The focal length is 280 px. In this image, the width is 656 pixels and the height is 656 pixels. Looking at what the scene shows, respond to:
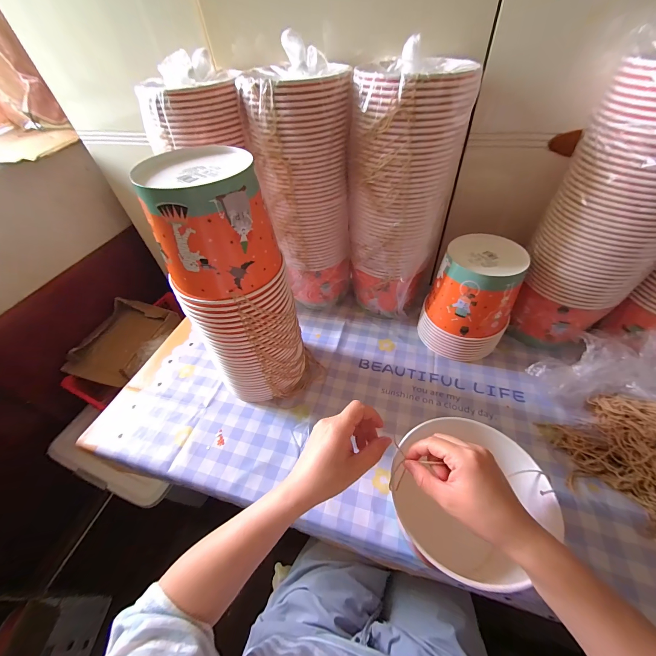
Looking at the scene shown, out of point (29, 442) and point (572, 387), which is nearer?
point (572, 387)

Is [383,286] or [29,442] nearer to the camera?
[383,286]

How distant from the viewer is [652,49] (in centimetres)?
30.9

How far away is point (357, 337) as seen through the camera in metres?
0.643

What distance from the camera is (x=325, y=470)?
28.0 centimetres

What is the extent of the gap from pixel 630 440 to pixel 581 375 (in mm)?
113

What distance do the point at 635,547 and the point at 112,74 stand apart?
231.6cm

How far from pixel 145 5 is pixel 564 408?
2388 mm

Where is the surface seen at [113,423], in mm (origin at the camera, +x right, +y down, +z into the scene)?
(-393, 175, 522)

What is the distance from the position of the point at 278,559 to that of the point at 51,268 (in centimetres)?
122.1

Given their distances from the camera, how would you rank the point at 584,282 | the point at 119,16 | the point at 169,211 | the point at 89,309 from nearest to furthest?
the point at 169,211 → the point at 584,282 → the point at 89,309 → the point at 119,16

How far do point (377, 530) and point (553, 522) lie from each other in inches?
8.30

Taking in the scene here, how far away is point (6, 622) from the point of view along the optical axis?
0.725m

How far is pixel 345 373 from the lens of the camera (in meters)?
0.581

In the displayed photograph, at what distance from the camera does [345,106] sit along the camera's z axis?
42.5 centimetres

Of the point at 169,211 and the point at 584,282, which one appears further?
the point at 584,282

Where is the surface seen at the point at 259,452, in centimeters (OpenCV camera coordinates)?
(-11.5, 21.0, 47.9)

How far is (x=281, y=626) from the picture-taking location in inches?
16.90

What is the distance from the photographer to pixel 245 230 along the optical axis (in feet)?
1.078

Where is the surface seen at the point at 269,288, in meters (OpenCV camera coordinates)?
(-0.081, -0.055, 0.392)

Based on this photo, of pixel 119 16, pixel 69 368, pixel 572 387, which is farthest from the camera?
pixel 119 16

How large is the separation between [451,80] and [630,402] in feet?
1.764

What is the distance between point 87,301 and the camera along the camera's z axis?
40.52 inches
